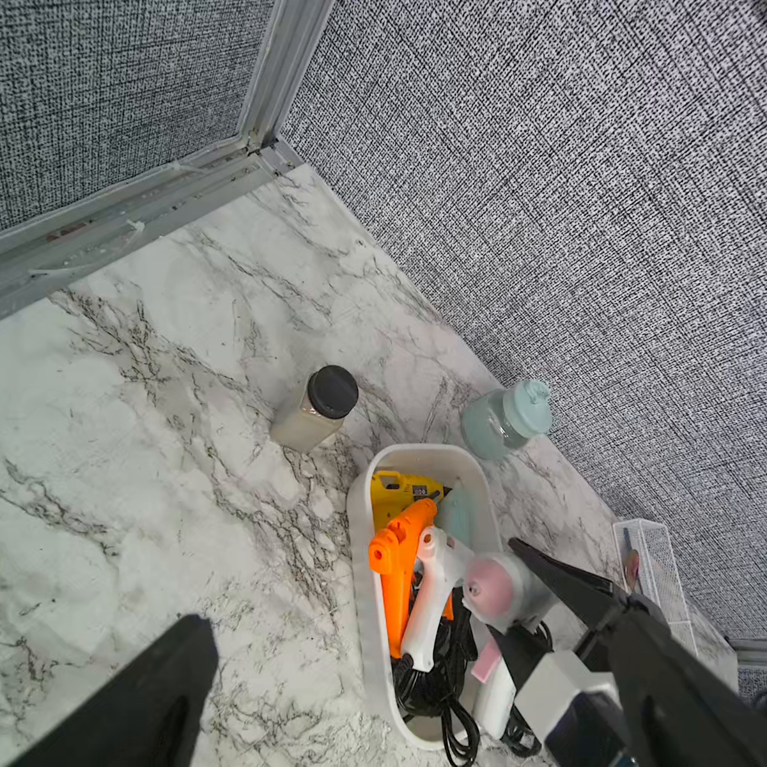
> Does the black lid lie on the left-hand or right-hand side of the gripper? Tell me briefly.
left
> What's the range from the camera to the black lid? Tell me briefly.
Roughly 366 millimeters from the viewpoint.
> What's the distance from the claw tips to the white storage box @ column 441, row 461? Tell me briefly.
approx 394 millimeters
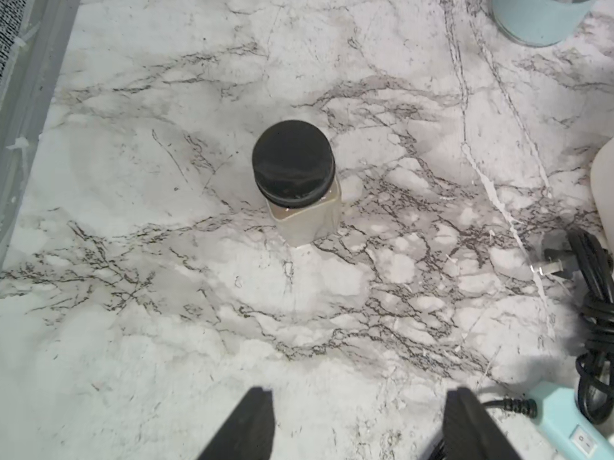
> Does the small black-lidded jar lie on the left-hand or right-hand side of the gripper? Tell me briefly.
left
> What's the range from the camera to the small black-lidded jar? Tell me briefly.
Roughly 190 millimeters from the viewpoint.
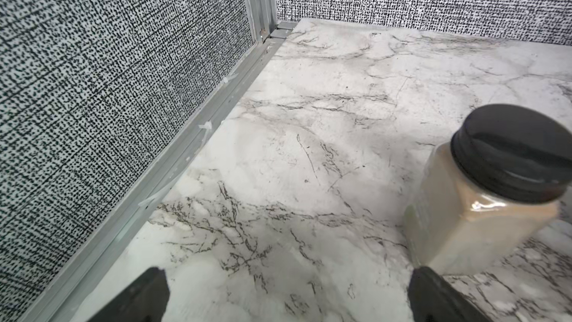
> Does the black lid lie on the left-hand or right-hand side of the gripper? Tell me briefly.
right
> What's the range from the camera to the jar @ column 497, row 178? Tell me briefly.
Roughly 101 millimeters from the viewpoint.
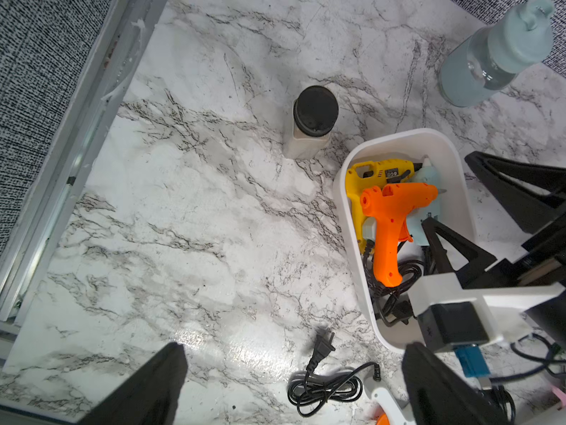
> Does the plug lie on the left-hand or right-hand side of the gripper? Tell me briefly.
right
> What's the range from the camera to the plug? Tell me briefly.
Roughly 320 millimeters from the viewpoint.
